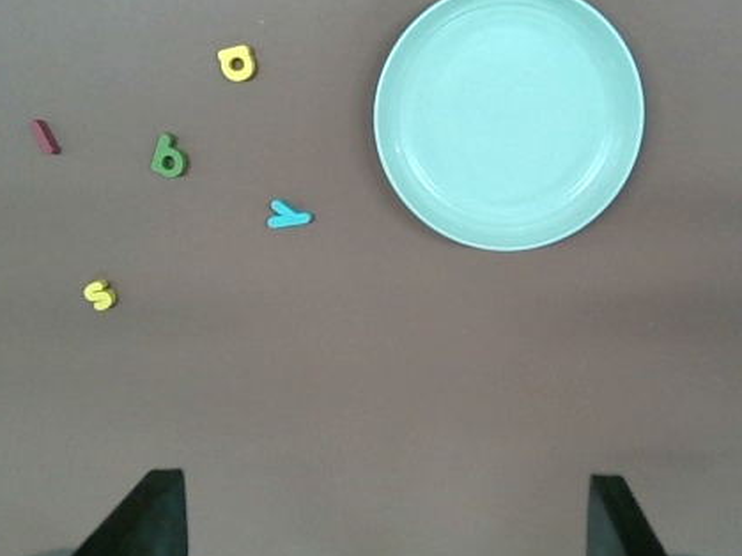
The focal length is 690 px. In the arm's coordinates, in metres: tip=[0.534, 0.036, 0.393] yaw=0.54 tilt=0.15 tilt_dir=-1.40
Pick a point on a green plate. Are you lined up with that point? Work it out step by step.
Green plate: pixel (510, 87)
Where the gripper would land: (445, 189)
Error right in the image ≈ 0.050 m
Error up in the image ≈ 0.078 m
Image right, in the arm's axes = (cos(yaw), sin(yaw)) = (cos(0.54), sin(0.54)) = (0.858, 0.514)
Image up, in the arm's axes = (-sin(yaw), cos(yaw)) = (-0.514, 0.858)
Move = error right · image right + error up · image up = 0.050 · (0.858, 0.514) + 0.078 · (-0.514, 0.858) = (0.003, 0.093) m
Goal = tip + move = (0.534, 0.036) + (0.003, 0.093) = (0.537, 0.129) m
Distance to move = √(0.003² + 0.093²) = 0.093 m
Lined up (within 0.02 m)? 0.093 ≥ 0.02, so no
